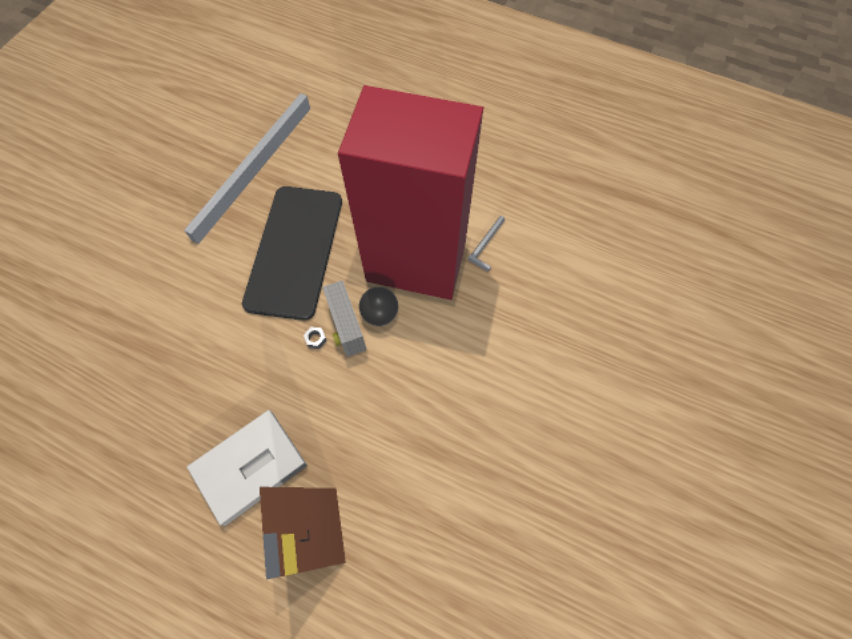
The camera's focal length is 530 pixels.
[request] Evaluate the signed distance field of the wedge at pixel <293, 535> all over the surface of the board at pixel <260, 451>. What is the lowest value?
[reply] 14 mm
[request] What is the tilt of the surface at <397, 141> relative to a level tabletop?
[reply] 0 degrees
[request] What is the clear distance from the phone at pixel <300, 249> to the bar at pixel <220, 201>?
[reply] 38 mm
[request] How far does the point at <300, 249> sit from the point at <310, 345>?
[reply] 113 mm
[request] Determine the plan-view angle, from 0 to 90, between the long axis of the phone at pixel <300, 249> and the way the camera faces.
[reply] 8 degrees
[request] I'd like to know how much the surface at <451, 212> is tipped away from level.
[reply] 90 degrees
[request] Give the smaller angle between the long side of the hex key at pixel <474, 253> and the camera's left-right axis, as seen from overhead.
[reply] 56 degrees
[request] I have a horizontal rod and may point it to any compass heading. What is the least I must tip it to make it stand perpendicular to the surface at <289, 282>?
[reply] 90 degrees
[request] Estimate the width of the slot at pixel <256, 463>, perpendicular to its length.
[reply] 12 mm
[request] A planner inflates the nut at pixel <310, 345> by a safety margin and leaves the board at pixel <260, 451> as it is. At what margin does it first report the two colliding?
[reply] 73 mm
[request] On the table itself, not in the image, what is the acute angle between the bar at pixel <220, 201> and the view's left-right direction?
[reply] 62 degrees
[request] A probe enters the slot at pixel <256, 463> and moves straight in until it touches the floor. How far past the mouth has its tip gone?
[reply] 8 mm
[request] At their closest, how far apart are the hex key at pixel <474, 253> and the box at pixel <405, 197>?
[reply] 6 mm
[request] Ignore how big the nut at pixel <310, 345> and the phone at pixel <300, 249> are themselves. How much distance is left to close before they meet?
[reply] 13 mm
